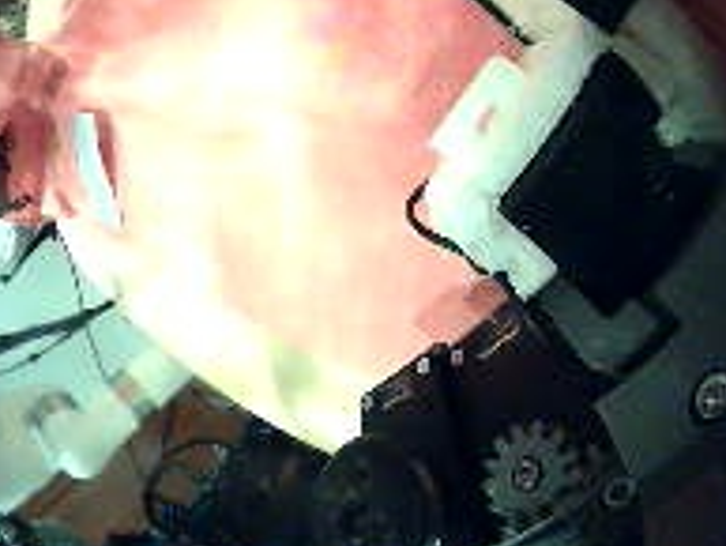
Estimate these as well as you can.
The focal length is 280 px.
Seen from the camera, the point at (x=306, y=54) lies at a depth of 10.0 cm.
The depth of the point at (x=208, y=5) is 8.7 cm.
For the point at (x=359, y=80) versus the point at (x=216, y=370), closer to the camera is the point at (x=359, y=80).
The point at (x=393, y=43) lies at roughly 9.2 cm from the camera.
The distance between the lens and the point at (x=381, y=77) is 10.2 cm.
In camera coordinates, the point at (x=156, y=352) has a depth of 42.4 cm.
